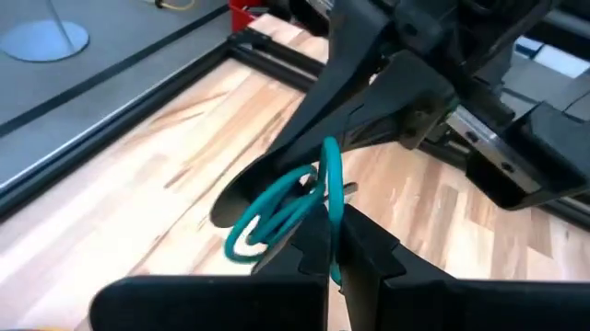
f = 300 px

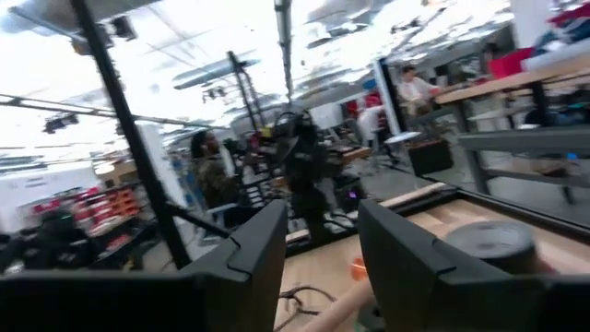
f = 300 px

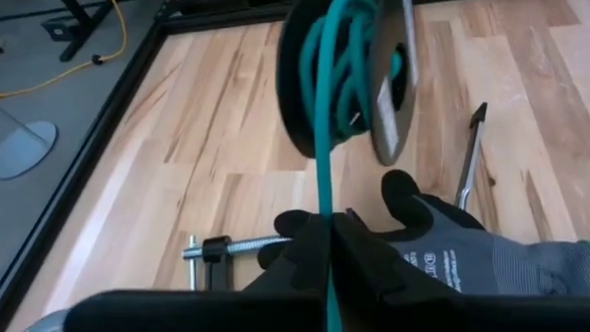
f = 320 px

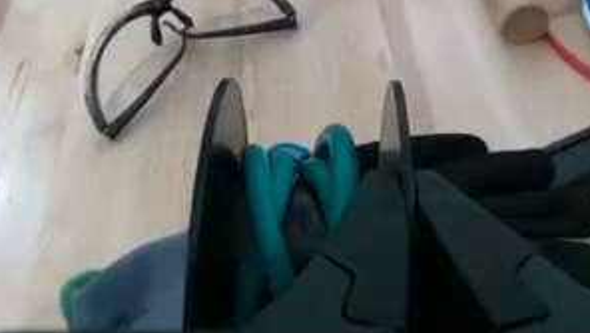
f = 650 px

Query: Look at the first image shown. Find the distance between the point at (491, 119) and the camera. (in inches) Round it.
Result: approx. 5 inches
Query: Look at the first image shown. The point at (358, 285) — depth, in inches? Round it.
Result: approx. 3 inches
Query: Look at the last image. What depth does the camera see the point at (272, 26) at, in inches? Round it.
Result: approx. 17 inches
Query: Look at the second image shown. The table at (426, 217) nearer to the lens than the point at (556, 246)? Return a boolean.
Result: false
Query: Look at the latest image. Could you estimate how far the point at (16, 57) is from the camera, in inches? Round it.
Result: approx. 20 inches
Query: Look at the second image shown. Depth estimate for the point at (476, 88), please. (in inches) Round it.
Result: approx. 65 inches
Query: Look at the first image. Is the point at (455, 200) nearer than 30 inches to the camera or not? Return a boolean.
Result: true
